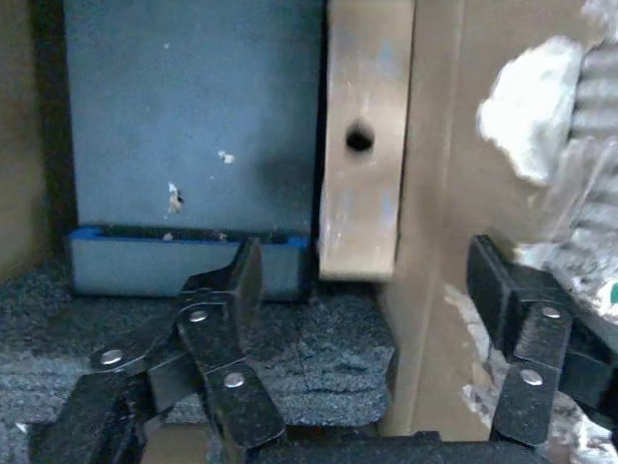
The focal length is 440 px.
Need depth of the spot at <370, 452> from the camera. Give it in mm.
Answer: I'd estimate 69 millimeters.
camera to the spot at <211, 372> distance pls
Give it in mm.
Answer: About 90 millimeters from the camera.
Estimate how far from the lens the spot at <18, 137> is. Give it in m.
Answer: About 0.299 meters from the camera.
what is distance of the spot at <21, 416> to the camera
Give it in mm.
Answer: 241 millimeters, roughly.
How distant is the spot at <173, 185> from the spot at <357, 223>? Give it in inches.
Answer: The distance is about 4.9 inches.
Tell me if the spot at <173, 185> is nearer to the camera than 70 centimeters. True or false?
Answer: true
